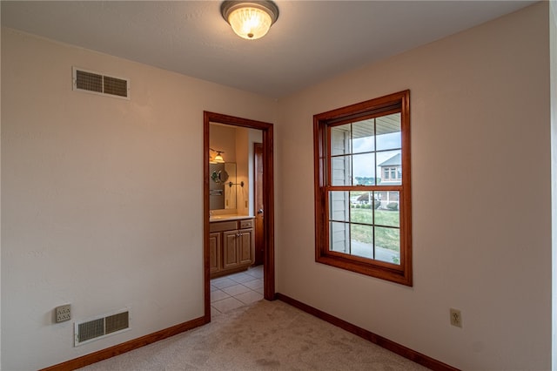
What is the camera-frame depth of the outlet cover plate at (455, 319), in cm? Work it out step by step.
Edges: (455, 308), (456, 327)
True span across the view ~ 12.8 cm
Span in pixels = sqrt((456 - 455)**2 + (327 - 308)**2) = 19 px
Focal length ~ 290 px
Depth = focal length * true span / span in pixels = 290 * 12.8 / 19 = 195.4 cm
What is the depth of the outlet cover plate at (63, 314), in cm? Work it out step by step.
Edges: (62, 304), (62, 322)
True span across the view ~ 13.0 cm
Span in pixels = 322 - 304 = 18 px
Depth = focal length * true span / span in pixels = 290 * 13.0 / 18 = 209.4 cm
